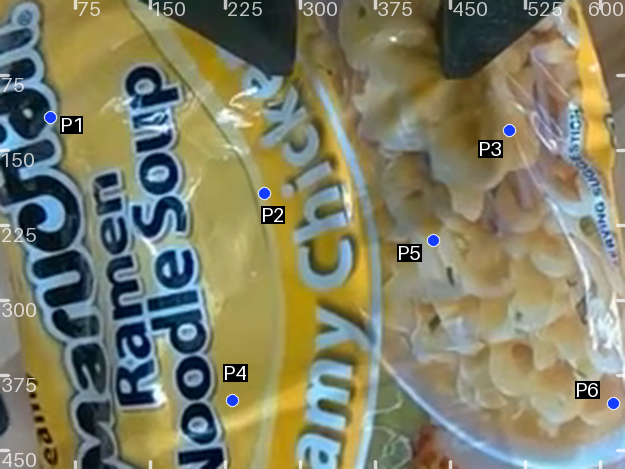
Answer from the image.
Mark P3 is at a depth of 0.087m.
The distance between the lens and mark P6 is 0.087m.
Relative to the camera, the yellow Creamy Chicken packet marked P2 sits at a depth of 0.099m.
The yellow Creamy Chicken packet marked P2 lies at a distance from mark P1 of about 0.035m.
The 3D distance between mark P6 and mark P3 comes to 0.038m.
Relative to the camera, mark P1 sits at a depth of 0.109m.
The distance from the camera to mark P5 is 0.090m.
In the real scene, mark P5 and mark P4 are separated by 0.035m, point to point.
